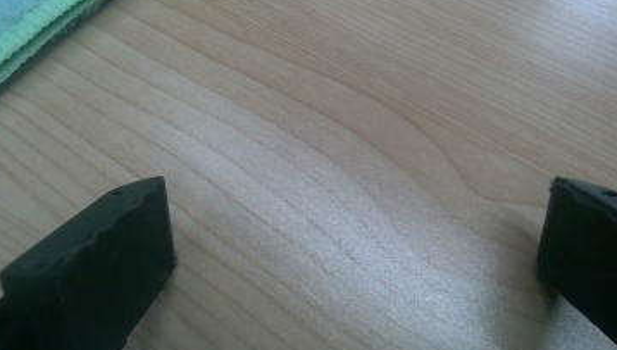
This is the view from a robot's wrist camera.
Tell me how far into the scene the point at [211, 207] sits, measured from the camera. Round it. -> Looks like 10 cm.
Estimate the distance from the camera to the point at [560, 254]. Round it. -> Depth: 8 cm.
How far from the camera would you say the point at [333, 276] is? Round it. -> Close to 9 cm.
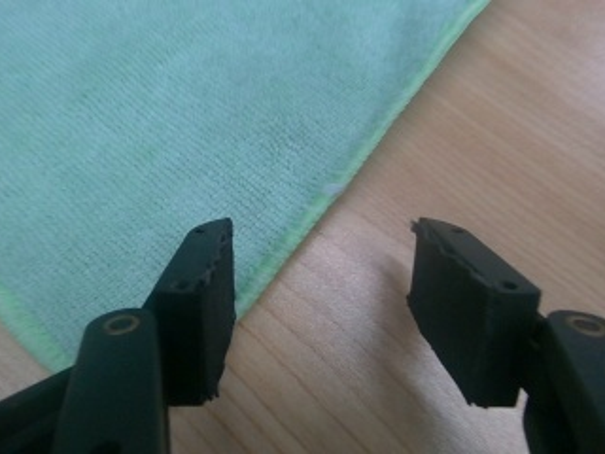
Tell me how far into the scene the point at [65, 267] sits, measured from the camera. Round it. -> Looks like 12 cm.
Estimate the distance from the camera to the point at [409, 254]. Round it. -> Depth: 12 cm.
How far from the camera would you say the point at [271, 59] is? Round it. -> Close to 15 cm.
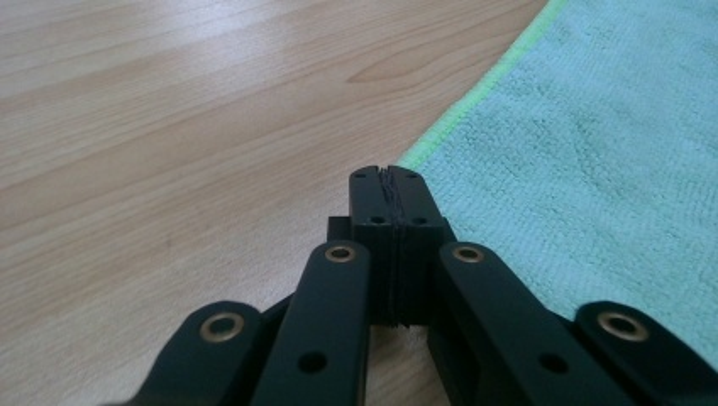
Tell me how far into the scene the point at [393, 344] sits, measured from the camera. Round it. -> Looks like 9 cm.
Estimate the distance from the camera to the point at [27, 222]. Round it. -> Depth: 10 cm.
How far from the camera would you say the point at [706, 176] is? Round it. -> Close to 14 cm.
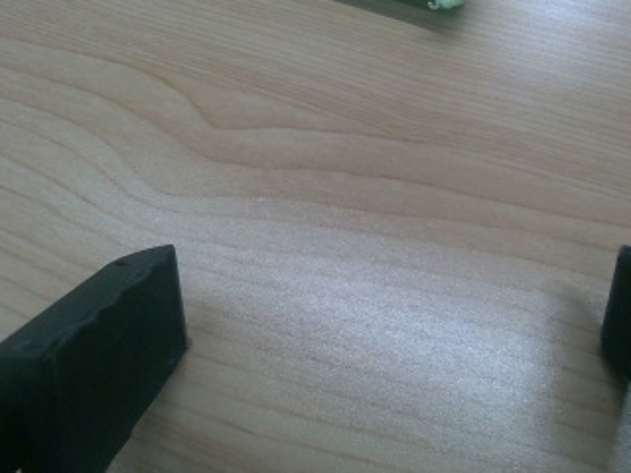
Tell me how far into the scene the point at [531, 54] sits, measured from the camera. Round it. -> Looks like 13 cm.
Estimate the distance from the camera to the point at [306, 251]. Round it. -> Depth: 11 cm.
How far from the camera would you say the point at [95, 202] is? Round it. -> Close to 12 cm.
